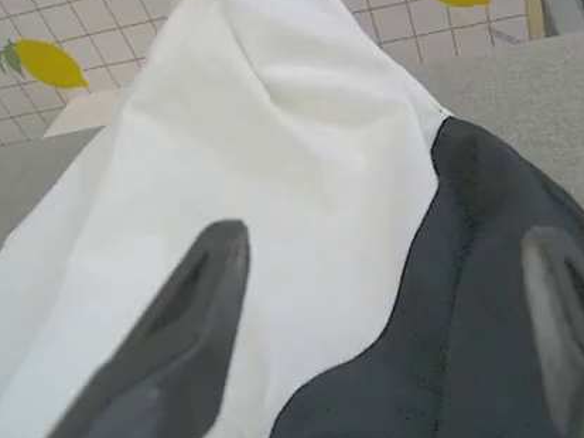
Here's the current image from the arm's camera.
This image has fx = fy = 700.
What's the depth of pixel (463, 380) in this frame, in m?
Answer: Around 0.208 metres.
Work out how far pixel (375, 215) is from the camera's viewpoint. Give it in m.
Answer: It's 0.261 metres away.
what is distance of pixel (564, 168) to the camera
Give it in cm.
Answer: Estimated at 28.0 centimetres.
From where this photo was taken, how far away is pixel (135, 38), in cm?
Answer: 97.9 centimetres from the camera.
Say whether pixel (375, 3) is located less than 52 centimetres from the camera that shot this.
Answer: Nope.
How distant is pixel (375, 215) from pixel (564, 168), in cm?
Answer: approx 8.6 centimetres
